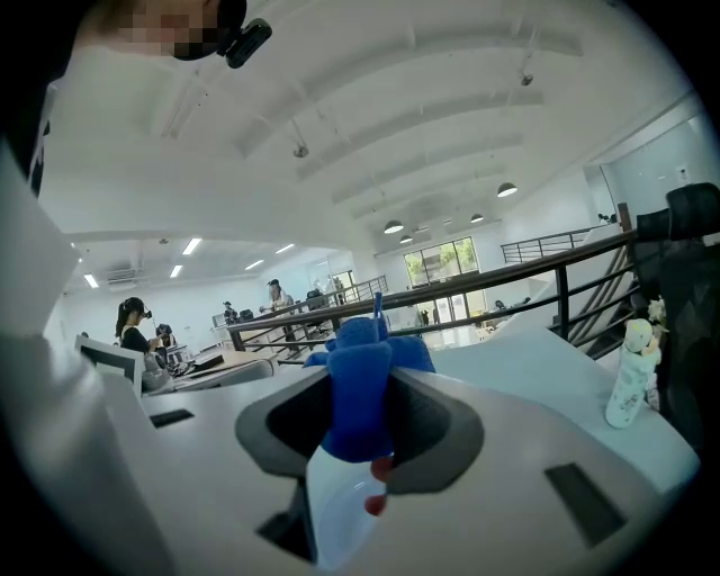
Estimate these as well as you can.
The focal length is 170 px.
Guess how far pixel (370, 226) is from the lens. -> Looks like 6.50 metres.
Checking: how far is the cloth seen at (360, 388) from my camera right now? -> Approximately 0.09 metres.
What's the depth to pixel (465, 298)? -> Close to 6.99 metres.
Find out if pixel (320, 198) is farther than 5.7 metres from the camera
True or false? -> false
